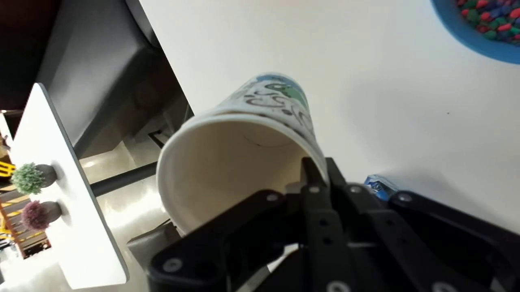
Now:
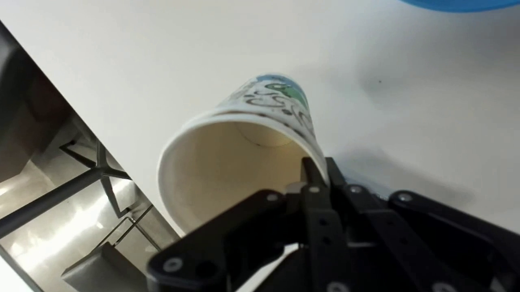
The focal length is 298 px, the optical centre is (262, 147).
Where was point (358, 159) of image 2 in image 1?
[415, 177]
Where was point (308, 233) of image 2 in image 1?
on the gripper
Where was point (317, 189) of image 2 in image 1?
on the gripper
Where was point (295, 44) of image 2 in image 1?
[376, 73]
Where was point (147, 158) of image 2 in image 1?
hidden
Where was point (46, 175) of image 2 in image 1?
[131, 156]
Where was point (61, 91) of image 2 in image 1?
[181, 85]
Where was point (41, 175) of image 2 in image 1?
[127, 155]
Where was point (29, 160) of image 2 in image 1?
[121, 141]
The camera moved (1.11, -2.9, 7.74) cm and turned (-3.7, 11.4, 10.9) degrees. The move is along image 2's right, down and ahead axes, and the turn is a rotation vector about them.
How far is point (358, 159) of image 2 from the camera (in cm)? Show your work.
Match in image 1: (415, 177)
Lens distortion: small
Corrected for the turn = (415, 177) rotated by (3.7, -11.4, -10.9) degrees = (347, 134)
Shift in y = 134 - 159 = -25 px
Pixels from centre = 134 - 147 = -13 px
Depth = (focal length · move down - pixels from centre · move ahead) / shift = (298 · (-2.9) - (-13) · 7.74) / (-25) = (-864.2 - (-100.62)) / (-25) = -763.58 / (-25) = 30.5 cm
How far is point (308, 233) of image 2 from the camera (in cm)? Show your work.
Match in image 1: it moves with the camera, so can't triangulate
Depth by eye ≈ 9.3 cm
